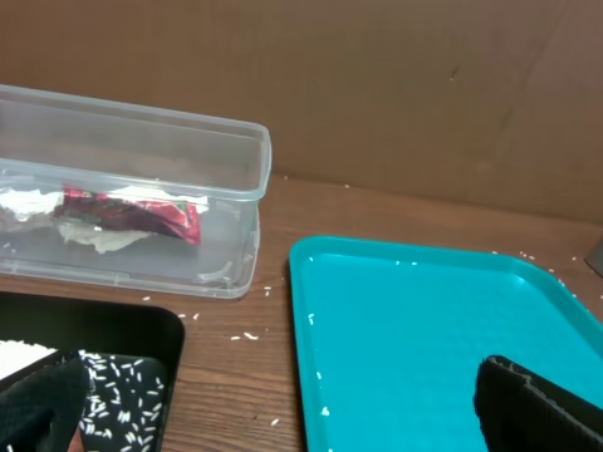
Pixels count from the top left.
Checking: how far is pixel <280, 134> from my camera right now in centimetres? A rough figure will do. 59 cm.
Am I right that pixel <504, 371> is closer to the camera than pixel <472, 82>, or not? Yes.
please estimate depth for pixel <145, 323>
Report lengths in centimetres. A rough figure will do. 28 cm.
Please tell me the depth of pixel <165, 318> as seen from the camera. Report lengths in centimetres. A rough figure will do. 27 cm.
